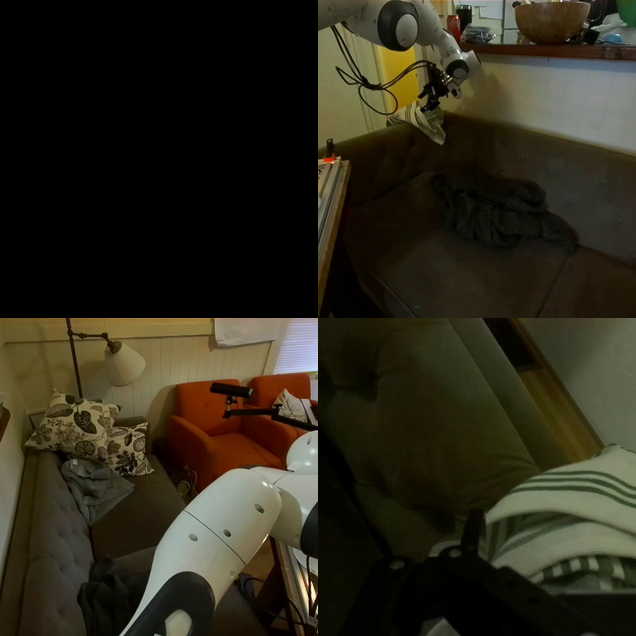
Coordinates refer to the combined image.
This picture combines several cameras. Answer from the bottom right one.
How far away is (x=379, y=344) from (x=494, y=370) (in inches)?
4.60

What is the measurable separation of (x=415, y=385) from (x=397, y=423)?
3.9cm

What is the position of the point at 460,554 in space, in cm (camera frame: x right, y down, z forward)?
(-0.6, 2.7, 11.5)

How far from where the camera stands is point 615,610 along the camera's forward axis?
8.5 cm

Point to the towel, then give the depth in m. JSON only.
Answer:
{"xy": [583, 502], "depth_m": 0.220}

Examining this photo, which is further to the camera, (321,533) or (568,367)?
(568,367)

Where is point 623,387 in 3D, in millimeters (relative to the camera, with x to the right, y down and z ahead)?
(561, -343, 1187)

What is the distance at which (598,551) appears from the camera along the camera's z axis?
0.196m

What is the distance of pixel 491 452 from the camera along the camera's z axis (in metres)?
0.276

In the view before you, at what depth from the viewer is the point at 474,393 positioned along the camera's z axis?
0.980 feet

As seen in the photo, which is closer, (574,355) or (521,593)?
(521,593)

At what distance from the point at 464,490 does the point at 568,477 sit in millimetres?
87

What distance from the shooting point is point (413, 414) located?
0.976 feet

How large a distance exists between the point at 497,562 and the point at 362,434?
0.810 ft

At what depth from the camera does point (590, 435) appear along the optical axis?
1.343 meters

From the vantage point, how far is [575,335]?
1184 mm

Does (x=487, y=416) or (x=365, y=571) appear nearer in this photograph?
(x=487, y=416)

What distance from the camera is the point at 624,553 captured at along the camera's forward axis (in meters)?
0.197
